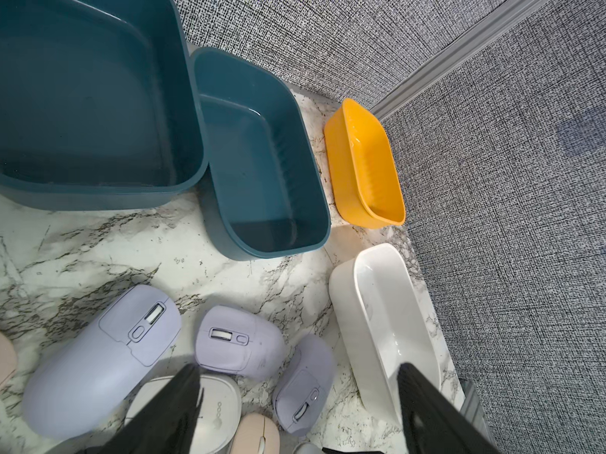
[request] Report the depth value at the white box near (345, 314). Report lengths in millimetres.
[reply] around 364 mm
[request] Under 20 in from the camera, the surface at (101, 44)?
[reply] yes
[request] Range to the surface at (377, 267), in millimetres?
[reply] around 464 mm
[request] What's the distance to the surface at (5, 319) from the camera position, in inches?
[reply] around 6.6 in
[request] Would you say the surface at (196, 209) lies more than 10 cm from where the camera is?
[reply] yes
